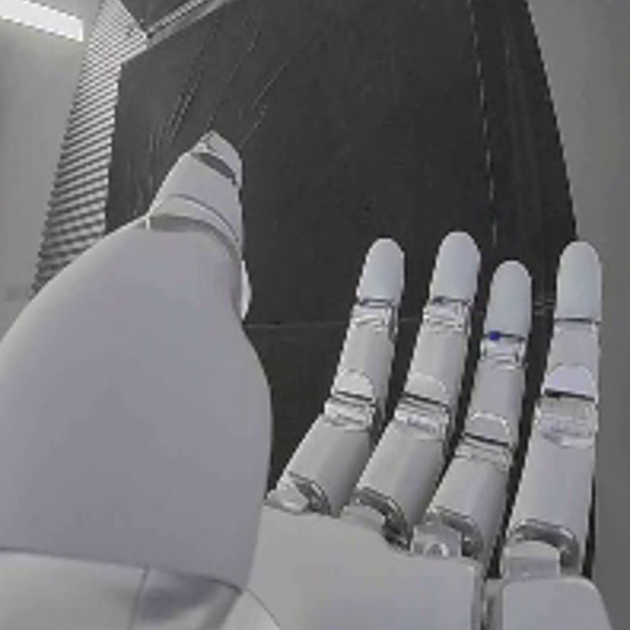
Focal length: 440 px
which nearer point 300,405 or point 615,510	Point 615,510.
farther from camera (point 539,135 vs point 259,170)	Point 259,170.
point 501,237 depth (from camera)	0.72 m.
